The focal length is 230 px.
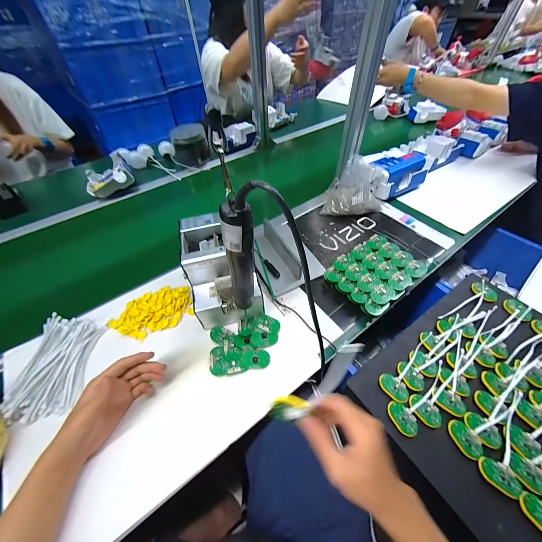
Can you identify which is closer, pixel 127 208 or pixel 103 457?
pixel 103 457

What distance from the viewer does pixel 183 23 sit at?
64.02 inches

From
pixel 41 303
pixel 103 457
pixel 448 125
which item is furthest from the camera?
pixel 448 125

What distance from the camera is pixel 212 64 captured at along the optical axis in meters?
1.020

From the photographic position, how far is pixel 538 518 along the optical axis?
33.8 cm

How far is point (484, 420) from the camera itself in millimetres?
409

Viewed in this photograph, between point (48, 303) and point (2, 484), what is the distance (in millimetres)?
393

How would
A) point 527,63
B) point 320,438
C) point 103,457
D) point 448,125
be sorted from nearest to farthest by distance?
point 320,438, point 103,457, point 448,125, point 527,63

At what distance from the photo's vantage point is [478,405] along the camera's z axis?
431mm

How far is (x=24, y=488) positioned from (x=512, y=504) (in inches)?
26.41

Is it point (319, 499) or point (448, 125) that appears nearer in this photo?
point (319, 499)

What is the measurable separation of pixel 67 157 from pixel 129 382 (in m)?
1.399

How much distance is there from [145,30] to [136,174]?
1.376 meters

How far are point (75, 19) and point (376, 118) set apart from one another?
71.64 inches

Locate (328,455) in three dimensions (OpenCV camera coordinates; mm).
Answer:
(68, 219, 277)

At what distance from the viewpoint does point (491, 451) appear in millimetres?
392

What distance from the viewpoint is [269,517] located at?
390mm

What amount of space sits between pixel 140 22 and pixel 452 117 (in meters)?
1.943

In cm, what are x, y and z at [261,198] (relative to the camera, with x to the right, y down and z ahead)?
(-5.1, -38.9, 125.2)

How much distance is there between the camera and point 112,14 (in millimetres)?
1417

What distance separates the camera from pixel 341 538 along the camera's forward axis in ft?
1.144

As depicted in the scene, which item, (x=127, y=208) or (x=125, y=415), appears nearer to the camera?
(x=125, y=415)

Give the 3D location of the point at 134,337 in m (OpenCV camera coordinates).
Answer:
(-0.267, 0.130, 0.459)
